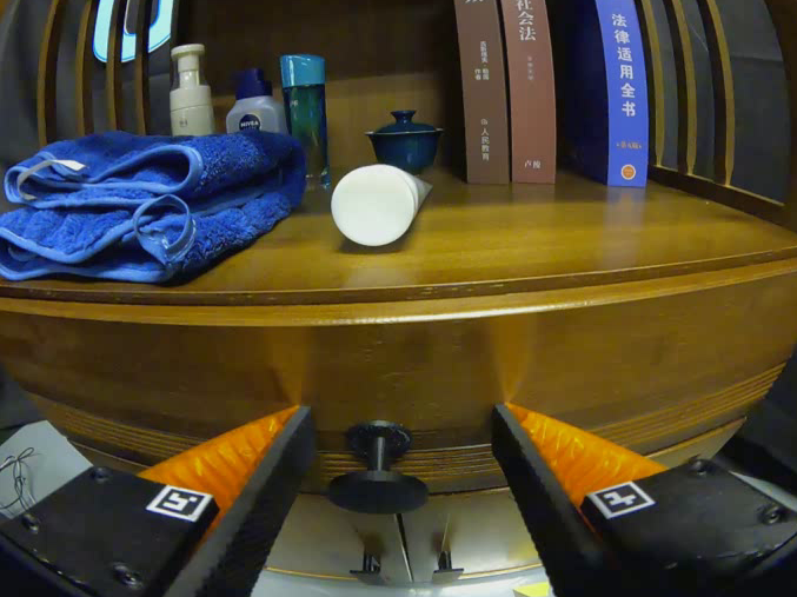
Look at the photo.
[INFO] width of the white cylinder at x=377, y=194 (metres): 0.035
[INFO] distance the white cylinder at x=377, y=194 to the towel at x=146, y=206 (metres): 0.095
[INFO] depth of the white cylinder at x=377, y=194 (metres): 0.156
